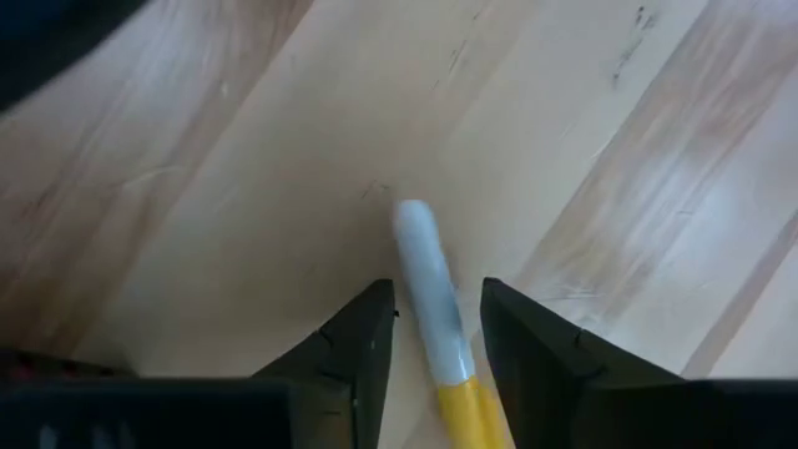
the marker at (430, 299) L-R distance from jaws (cm):
0.3 left
